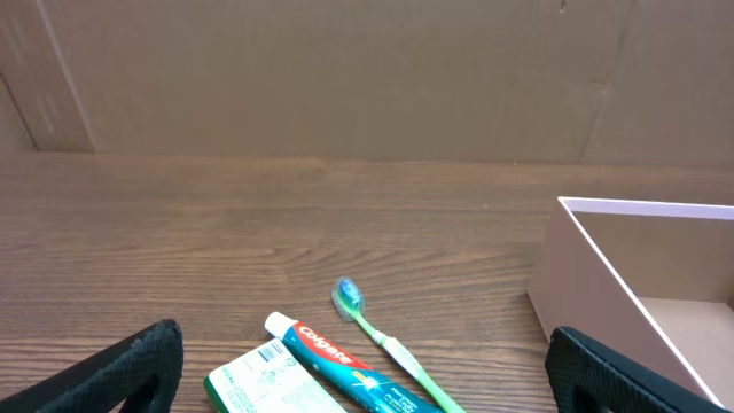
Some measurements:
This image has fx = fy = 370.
(1) In the direction the fingers point, how far is the green toothbrush @ column 348, row 297 ahead of the jaws? Use a full sentence.
Solution: The gripper's remaining advance to be level with the green toothbrush @ column 348, row 297 is 183 mm.
(2) Lateral offset direction of the box @ column 658, row 277 relative to the TCP: left or right? Use a full sentence.
Solution: To line up with the box @ column 658, row 277, the gripper must shift right.
(3) How far must the jaws travel forward to reach the level of the box @ column 658, row 277? Use a full sentence.
Solution: The box @ column 658, row 277 lies ahead of the gripper tips, along the gripper axis, by 207 mm.
